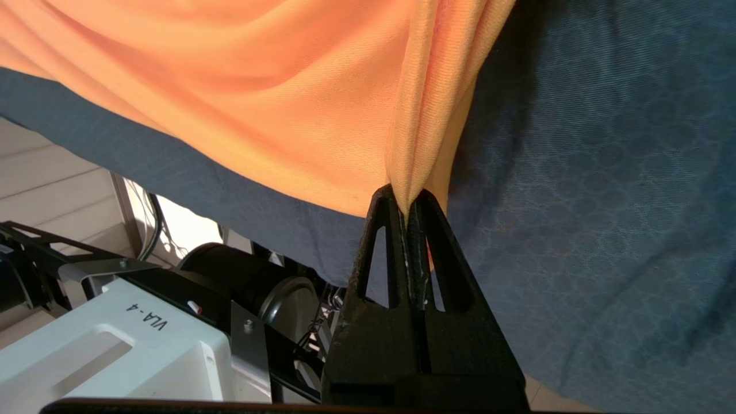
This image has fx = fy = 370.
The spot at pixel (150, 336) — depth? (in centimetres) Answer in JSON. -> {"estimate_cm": 37.5}
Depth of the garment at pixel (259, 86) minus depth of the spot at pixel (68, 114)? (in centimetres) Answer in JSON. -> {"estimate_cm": -11.8}
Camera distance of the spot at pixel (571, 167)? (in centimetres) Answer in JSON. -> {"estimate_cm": 10.6}
